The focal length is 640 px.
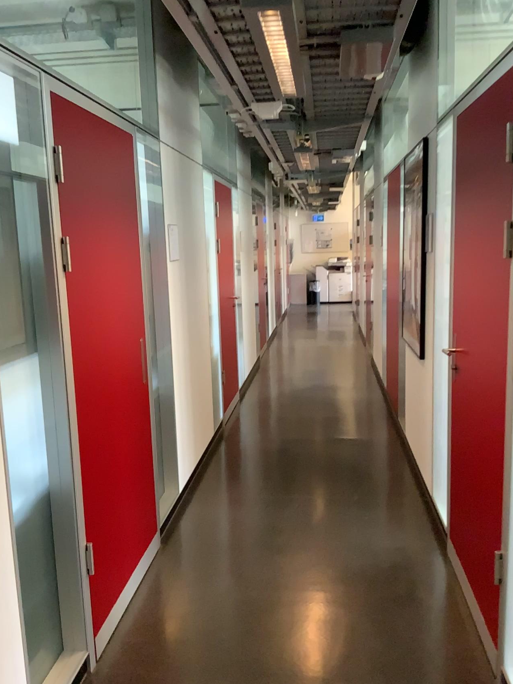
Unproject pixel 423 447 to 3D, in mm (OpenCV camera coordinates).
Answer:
(1065, 673, 4091)

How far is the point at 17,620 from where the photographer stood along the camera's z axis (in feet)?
6.04

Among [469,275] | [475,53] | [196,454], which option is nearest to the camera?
[469,275]

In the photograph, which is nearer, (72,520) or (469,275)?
(72,520)

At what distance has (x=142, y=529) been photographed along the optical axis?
310 cm

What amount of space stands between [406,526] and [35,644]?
2.11m

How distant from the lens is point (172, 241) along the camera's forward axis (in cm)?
387

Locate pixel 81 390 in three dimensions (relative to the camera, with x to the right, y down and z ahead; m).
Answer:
(-0.66, 0.18, 2.41)

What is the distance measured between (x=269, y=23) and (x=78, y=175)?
87cm

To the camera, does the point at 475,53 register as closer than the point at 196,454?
Yes

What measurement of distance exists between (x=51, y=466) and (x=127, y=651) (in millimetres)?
856

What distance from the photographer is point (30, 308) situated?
2.21m

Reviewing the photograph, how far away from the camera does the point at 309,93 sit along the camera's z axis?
3.23m

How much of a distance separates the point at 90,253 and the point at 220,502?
2.04 meters

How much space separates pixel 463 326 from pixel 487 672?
1329 mm

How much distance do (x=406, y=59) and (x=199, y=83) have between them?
54.8 inches

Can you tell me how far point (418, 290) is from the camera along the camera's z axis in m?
4.13

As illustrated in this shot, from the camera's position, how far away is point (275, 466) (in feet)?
15.2

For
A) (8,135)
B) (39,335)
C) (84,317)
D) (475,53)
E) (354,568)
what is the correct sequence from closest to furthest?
(8,135) < (39,335) < (84,317) < (354,568) < (475,53)

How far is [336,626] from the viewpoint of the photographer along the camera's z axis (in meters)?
2.65

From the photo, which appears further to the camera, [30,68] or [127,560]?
[127,560]

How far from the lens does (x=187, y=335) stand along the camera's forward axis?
4207 mm

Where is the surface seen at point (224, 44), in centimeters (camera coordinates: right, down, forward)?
(-12, -110, 239)
